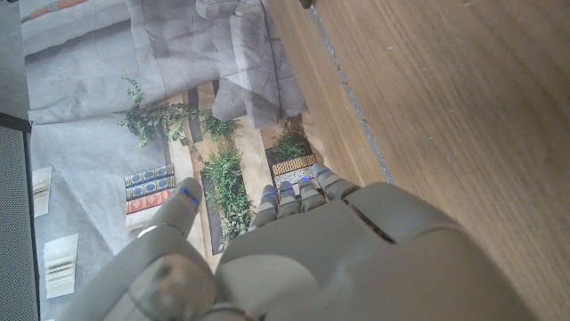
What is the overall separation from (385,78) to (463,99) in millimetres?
81

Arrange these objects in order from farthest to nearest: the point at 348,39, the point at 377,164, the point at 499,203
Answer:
the point at 377,164
the point at 348,39
the point at 499,203

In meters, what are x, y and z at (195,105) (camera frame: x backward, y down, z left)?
(-0.579, -0.159, 0.247)

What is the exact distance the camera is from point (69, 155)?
0.581m

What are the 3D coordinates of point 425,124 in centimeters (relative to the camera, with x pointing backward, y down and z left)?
(-17.0, -3.2, -12.4)

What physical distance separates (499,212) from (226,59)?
0.666m

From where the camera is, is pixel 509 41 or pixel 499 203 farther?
pixel 499 203

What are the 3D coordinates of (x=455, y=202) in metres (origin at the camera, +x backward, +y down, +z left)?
(-0.166, 0.029, -0.146)

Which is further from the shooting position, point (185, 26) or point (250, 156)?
point (185, 26)

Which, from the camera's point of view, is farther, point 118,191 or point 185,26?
point 185,26

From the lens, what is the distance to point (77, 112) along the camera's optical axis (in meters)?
0.625

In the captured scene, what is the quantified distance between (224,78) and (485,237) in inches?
25.58

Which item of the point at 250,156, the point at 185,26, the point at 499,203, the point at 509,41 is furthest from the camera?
the point at 185,26

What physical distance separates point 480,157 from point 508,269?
7.8cm

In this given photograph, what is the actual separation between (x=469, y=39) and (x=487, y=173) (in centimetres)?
7.9

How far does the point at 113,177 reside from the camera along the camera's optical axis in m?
0.550

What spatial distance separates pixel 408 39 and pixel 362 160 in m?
0.184

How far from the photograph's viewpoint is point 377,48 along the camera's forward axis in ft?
0.649

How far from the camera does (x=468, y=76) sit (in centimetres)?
12.4

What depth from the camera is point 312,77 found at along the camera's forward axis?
0.424m

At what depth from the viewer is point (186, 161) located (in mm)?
539

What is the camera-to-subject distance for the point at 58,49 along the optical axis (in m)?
0.658

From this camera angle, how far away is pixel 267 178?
0.515 meters
